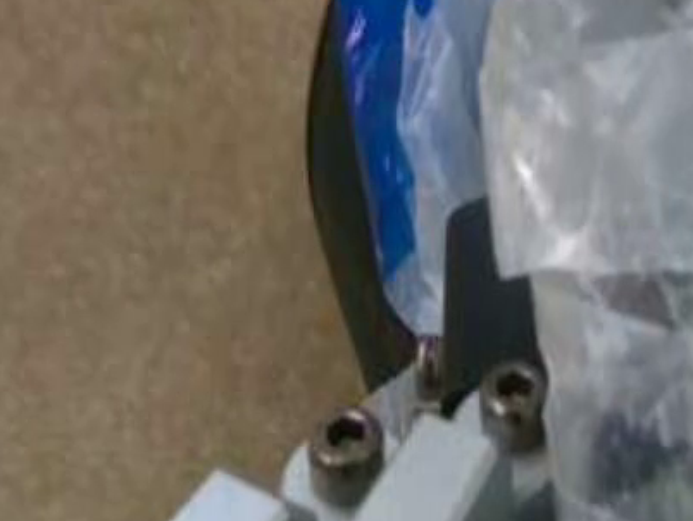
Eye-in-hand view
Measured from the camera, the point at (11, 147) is 36.4cm away.
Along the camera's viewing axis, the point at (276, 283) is 37.2cm out.
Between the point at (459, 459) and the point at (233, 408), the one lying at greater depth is the point at (233, 408).
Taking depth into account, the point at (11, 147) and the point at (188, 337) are 9.2cm apart.
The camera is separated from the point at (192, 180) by 37.4cm.
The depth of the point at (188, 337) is 36.1cm.
